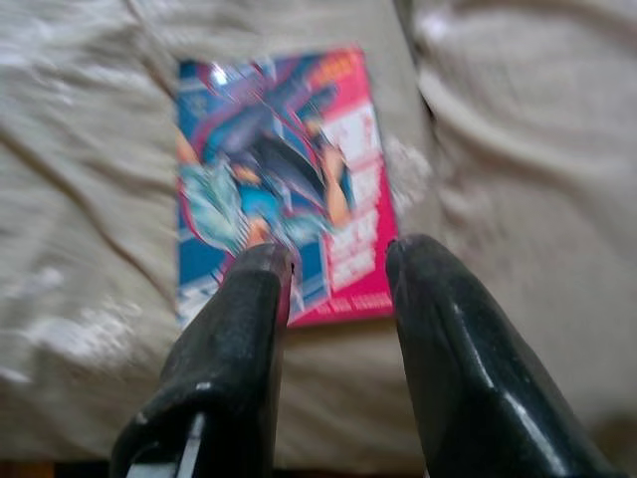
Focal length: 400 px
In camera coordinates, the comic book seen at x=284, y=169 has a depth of 29 centimetres.
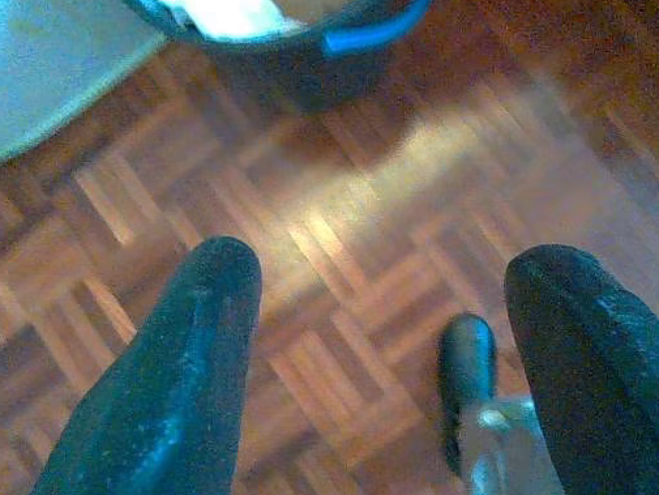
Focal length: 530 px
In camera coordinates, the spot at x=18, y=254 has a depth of 76 centimetres.
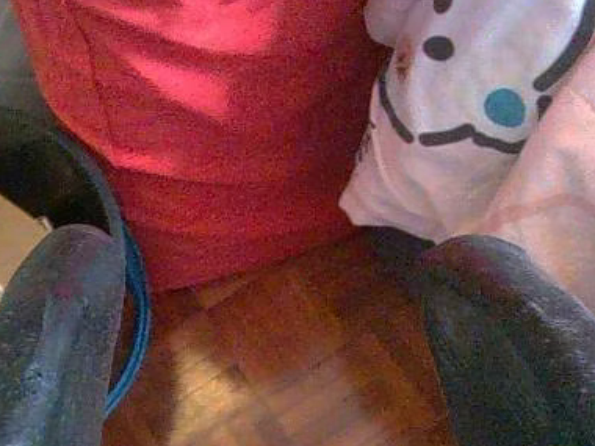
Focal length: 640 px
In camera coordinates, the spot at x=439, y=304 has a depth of 10 centimetres.
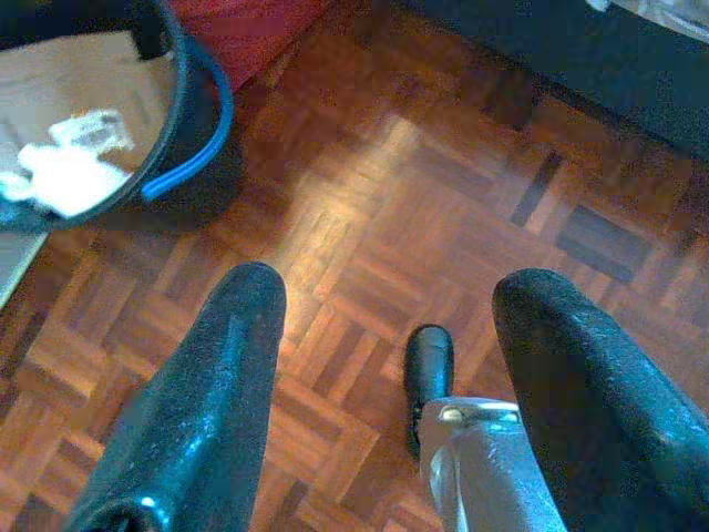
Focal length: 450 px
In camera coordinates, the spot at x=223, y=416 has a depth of 6 centimetres.
